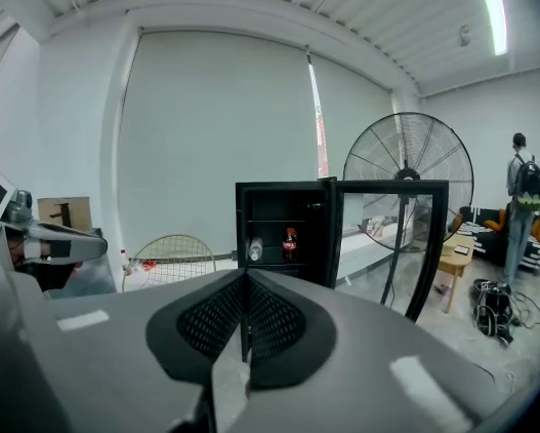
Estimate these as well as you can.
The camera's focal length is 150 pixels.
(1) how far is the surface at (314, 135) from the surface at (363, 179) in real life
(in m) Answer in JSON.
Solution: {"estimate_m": 0.69}
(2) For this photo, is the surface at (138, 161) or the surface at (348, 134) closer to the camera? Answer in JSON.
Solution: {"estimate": "surface at (138, 161)"}
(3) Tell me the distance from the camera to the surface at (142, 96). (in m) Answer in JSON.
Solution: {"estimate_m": 0.72}
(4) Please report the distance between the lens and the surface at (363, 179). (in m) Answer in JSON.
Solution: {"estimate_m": 0.87}
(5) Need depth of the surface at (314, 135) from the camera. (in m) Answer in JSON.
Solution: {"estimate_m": 1.30}
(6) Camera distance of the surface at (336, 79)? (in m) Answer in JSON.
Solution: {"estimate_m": 1.30}
